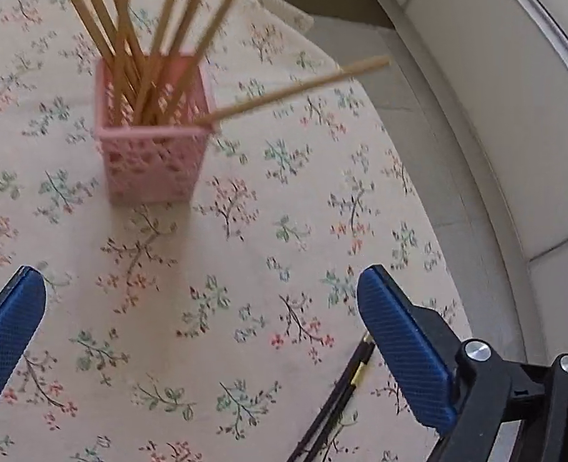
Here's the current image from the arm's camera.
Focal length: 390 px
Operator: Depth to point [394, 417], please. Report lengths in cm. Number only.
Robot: 30.7
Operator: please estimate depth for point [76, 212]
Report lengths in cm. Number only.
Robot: 27.2
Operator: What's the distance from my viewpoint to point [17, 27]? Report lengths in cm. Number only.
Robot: 29.9
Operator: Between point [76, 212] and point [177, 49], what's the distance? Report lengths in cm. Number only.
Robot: 15.1
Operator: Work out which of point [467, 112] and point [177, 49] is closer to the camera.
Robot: point [177, 49]
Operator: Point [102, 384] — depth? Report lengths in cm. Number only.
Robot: 23.6
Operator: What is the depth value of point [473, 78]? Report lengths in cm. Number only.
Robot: 78.4
